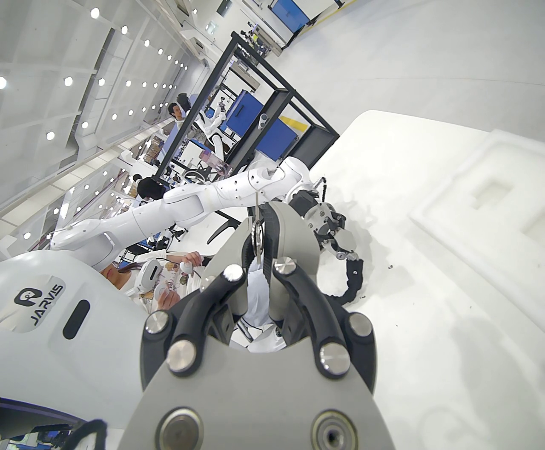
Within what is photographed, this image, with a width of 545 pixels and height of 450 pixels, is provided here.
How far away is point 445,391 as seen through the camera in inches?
9.69

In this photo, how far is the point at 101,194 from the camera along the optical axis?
4.40m

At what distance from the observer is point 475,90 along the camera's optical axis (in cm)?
93.9

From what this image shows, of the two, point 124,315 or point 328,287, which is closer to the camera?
point 124,315

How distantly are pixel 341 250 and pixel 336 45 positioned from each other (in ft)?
10.88

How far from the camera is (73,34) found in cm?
240.1

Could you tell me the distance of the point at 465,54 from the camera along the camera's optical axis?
41.41 inches

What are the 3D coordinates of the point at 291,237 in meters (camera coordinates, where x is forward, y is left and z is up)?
(0.102, -0.013, -0.011)

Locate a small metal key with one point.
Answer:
(257, 232)

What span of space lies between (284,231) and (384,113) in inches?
26.33

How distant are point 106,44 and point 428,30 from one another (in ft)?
14.65

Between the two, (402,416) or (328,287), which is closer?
(402,416)

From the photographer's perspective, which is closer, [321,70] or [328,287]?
[328,287]

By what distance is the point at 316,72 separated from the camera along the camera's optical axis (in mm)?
2707

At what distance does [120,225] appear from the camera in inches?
20.41

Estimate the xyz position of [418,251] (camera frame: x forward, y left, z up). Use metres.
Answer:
(0.362, -0.286, -0.066)

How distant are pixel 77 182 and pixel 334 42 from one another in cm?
485.9

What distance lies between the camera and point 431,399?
252mm
